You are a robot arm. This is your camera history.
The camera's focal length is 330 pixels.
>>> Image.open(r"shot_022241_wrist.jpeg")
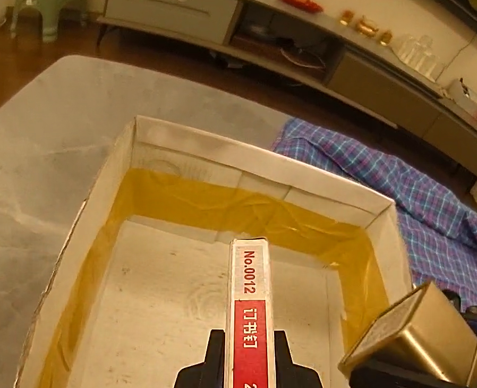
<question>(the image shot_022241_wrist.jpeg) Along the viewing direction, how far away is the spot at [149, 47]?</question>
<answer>156.8 centimetres</answer>
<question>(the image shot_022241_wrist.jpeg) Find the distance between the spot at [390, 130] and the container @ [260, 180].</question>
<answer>171.8 centimetres</answer>
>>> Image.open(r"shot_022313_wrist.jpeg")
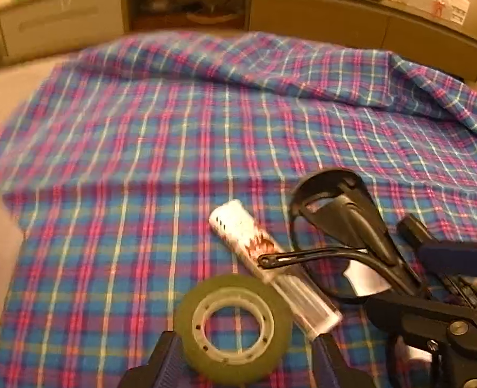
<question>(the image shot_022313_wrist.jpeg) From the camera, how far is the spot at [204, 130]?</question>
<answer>22.9 centimetres</answer>
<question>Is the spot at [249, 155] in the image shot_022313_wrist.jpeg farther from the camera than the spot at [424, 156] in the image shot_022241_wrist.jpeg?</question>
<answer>no</answer>
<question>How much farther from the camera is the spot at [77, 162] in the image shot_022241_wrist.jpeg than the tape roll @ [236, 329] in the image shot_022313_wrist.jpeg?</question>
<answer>20.8 centimetres</answer>
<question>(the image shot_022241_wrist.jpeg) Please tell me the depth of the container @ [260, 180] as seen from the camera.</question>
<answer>26.6 centimetres</answer>
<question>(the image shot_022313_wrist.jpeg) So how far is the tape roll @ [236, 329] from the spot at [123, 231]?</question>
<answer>7.9 centimetres</answer>
